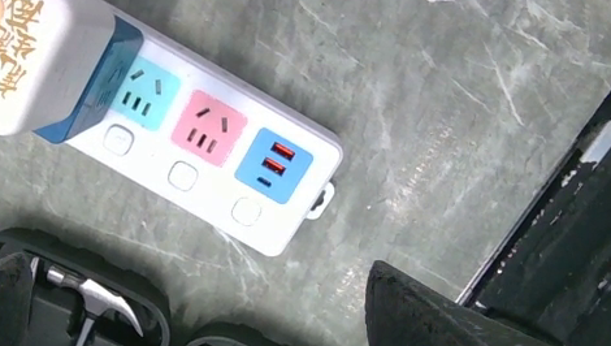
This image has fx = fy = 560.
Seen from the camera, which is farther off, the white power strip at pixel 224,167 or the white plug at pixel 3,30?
The white power strip.

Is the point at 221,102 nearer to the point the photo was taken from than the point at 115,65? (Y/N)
N.

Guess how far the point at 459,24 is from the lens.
12.9 inches.

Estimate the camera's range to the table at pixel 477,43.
13.0 inches.

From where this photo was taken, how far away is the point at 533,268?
14.5 inches.

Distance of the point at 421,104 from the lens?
13.4 inches.

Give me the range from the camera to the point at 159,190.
12.6 inches.

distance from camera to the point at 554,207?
14.1 inches.

